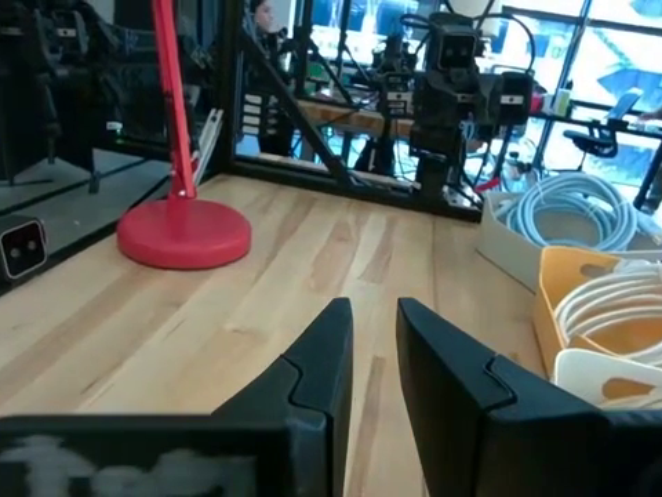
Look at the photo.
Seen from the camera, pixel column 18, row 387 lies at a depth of 29 cm.
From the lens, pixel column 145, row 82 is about 82 cm away.
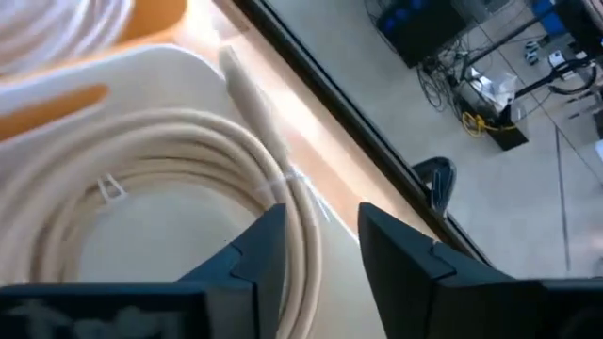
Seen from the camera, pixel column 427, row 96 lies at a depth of 231 cm.
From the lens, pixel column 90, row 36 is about 14 cm away.
